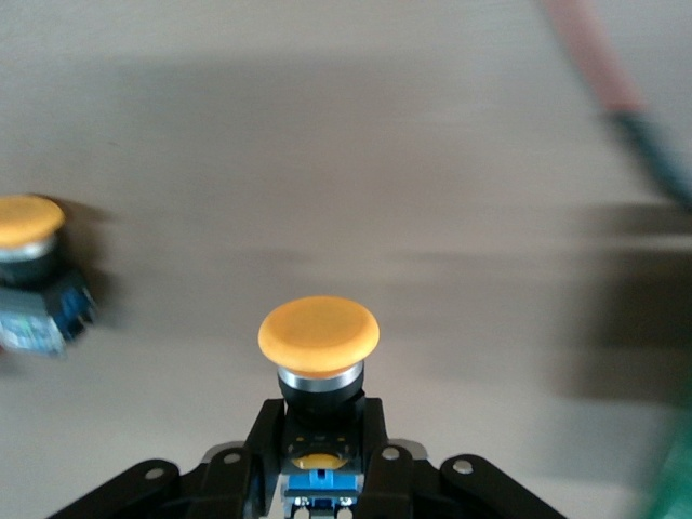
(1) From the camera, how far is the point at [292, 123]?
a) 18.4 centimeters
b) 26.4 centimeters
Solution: a) 18.4 centimeters
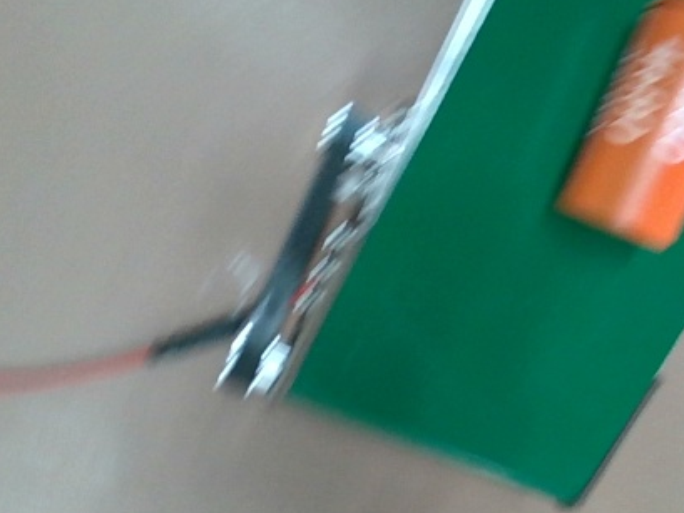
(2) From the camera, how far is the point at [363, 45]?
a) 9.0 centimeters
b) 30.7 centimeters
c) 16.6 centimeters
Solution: b) 30.7 centimeters
